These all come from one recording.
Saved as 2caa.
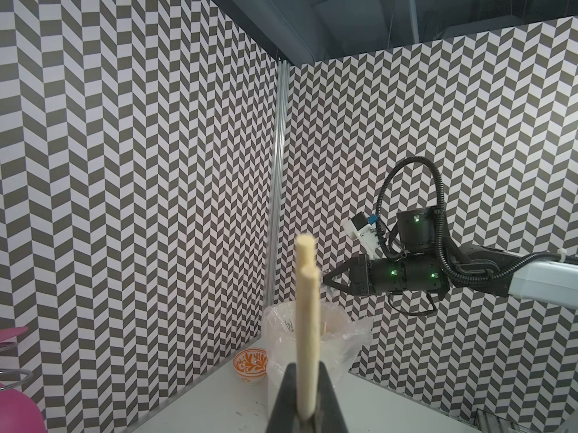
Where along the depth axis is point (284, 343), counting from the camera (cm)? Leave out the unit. 45.8
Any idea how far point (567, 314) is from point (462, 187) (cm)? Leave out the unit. 35.1
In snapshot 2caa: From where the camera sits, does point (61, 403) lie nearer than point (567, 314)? yes
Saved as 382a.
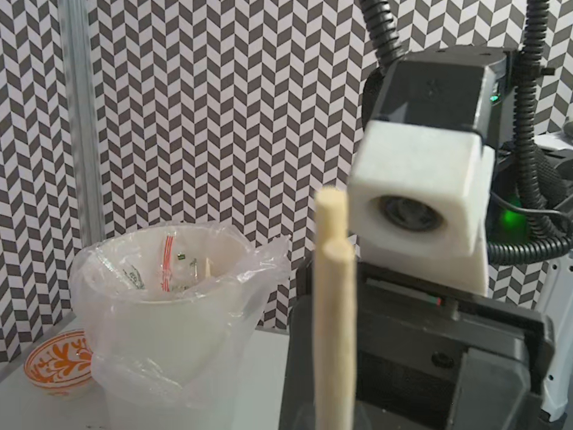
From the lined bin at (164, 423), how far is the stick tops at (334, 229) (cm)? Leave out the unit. 49.3
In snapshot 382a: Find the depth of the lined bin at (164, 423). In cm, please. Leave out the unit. 48.4
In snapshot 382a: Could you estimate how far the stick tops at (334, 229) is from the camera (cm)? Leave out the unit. 6.5
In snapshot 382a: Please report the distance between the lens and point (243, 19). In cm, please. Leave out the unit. 65.8
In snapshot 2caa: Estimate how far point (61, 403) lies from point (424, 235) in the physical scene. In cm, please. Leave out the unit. 67.8
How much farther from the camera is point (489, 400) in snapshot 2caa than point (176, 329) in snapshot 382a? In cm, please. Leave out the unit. 15.0
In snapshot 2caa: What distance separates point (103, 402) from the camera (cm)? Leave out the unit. 47.0
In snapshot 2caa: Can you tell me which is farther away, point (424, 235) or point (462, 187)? point (462, 187)
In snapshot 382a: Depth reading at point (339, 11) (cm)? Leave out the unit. 62.8
